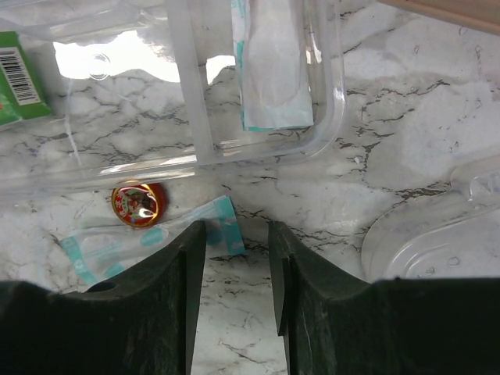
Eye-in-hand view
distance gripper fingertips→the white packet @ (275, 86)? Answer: From the fingertips, the distance to the white packet @ (275, 86) comes to 67 millimeters.
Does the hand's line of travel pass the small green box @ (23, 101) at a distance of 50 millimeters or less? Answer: No
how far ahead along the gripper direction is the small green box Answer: The approach depth from the fingertips to the small green box is about 30 millimeters.
